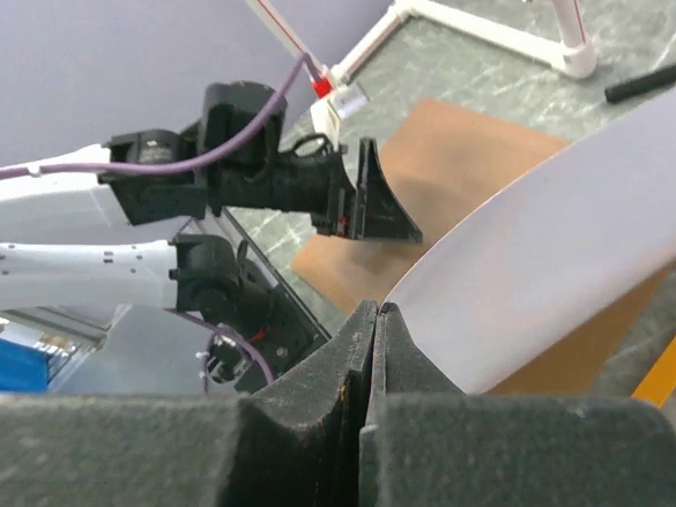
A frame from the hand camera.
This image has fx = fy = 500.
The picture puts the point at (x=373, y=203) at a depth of 19.5 inches.
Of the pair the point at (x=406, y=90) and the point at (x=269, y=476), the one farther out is the point at (x=406, y=90).
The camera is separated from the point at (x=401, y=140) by 26.8 inches.
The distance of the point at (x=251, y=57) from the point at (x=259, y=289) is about 14.9 inches.
